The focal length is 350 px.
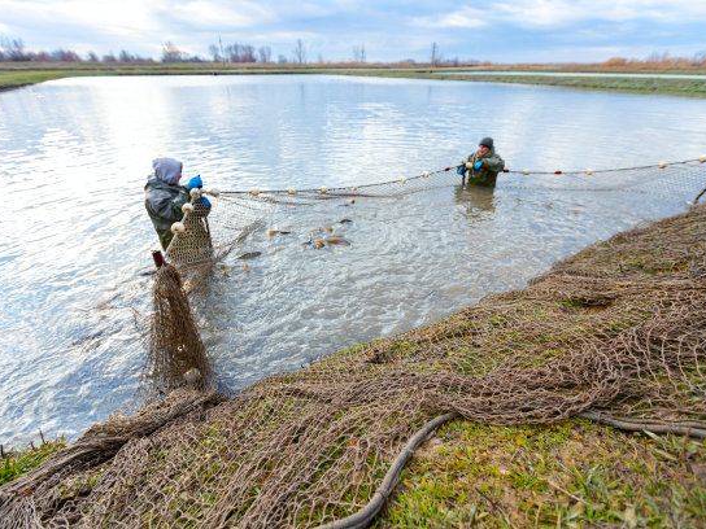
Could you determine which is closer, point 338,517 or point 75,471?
point 338,517

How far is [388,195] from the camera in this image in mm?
11129

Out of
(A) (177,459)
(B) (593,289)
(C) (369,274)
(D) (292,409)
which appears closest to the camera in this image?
(A) (177,459)

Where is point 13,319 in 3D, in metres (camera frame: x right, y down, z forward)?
(-5.54, 0.90, 5.74)

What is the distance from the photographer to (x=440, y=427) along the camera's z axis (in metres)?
2.68

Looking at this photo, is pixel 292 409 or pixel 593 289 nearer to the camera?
pixel 292 409

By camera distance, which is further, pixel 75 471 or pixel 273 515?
pixel 75 471

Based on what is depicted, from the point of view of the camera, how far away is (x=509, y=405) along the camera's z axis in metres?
2.75

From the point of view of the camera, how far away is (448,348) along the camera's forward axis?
3.94m

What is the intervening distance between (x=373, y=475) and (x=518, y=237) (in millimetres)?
7814

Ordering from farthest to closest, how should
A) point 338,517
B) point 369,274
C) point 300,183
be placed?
point 300,183, point 369,274, point 338,517

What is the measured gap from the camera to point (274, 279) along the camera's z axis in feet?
23.3

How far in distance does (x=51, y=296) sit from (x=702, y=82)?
206 ft

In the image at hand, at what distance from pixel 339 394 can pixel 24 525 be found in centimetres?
228

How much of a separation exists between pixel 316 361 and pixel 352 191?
7.11 meters

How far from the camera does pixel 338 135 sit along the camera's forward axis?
66.3 feet

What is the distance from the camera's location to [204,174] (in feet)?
43.7

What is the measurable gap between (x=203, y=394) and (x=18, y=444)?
84.2 inches

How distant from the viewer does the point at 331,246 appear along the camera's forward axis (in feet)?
27.2

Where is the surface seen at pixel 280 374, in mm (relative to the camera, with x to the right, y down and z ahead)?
(-920, 1398, 4522)

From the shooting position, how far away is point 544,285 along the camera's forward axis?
5321 mm

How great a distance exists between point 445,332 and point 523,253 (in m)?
4.72

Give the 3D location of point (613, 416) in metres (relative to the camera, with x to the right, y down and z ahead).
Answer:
(1.82, 1.07, 2.51)
